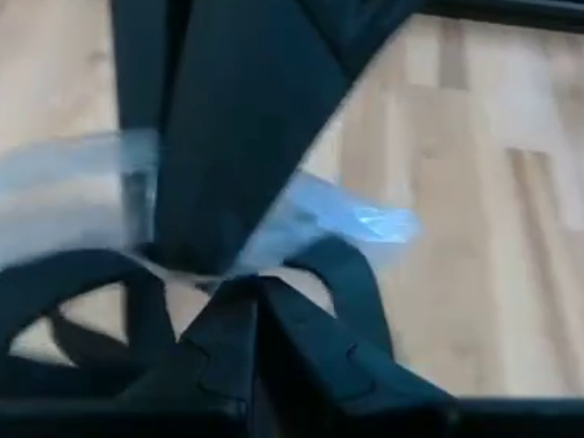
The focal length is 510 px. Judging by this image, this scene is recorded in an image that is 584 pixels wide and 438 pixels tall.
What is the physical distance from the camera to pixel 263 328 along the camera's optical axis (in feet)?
0.28

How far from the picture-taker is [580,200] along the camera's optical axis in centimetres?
33.7

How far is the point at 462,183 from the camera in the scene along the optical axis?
0.33 meters

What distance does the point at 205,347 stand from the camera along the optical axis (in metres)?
0.07

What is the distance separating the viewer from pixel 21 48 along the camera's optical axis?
33.4 centimetres

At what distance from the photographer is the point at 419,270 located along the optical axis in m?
0.29

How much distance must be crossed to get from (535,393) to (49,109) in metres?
0.32

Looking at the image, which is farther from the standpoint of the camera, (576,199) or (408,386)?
(576,199)

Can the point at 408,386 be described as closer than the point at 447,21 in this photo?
Yes

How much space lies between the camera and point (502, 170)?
1.117 feet

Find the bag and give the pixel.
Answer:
(33,227)

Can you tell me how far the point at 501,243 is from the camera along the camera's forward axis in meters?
0.31

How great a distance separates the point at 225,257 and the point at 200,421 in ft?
0.12

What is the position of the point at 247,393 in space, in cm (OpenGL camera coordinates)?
(-0.5, -2.1, -6.1)

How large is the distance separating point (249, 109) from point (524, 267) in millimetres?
280

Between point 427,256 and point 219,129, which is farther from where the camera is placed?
point 427,256

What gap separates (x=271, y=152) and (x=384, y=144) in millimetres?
277

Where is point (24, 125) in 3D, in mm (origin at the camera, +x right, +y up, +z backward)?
(-170, 60, -302)
